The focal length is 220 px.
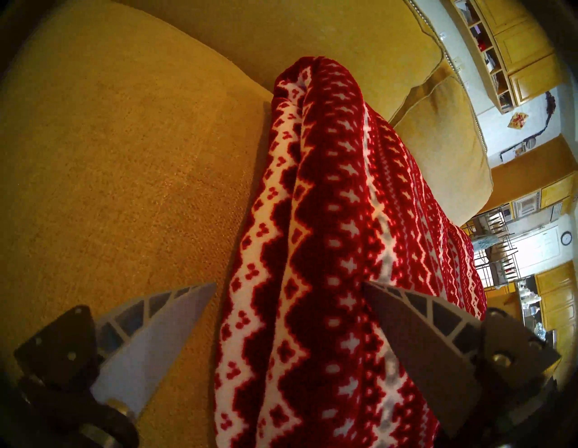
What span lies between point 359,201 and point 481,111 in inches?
122.52

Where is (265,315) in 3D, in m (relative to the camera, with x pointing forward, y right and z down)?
(0.111, -0.012, 0.048)

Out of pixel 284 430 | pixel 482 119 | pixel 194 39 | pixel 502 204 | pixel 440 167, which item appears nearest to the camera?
pixel 284 430

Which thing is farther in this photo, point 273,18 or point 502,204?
point 502,204

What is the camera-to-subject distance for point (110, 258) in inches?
3.96

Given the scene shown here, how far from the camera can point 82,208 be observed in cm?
9.7

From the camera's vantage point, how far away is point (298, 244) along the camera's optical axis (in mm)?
103

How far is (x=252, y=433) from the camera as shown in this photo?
8.9cm

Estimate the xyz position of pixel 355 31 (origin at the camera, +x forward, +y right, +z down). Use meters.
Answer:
(0.280, 0.100, -0.283)

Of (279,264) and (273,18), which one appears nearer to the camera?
(279,264)

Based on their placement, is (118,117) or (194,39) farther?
(194,39)

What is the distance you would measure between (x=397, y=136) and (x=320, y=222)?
0.17 metres

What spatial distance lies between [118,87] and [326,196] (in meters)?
0.16

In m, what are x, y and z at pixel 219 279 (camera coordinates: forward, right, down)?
(0.136, -0.043, 0.035)

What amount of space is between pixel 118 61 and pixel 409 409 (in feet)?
0.98

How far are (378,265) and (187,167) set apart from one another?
135mm

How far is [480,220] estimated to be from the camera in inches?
103.37

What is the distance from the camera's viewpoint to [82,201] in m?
0.10

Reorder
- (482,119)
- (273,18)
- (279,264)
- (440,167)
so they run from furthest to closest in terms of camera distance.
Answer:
(482,119)
(440,167)
(273,18)
(279,264)

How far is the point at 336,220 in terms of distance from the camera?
0.10 meters

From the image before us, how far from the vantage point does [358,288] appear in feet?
0.31

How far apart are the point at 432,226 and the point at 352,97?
199mm

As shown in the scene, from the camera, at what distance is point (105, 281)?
0.313ft
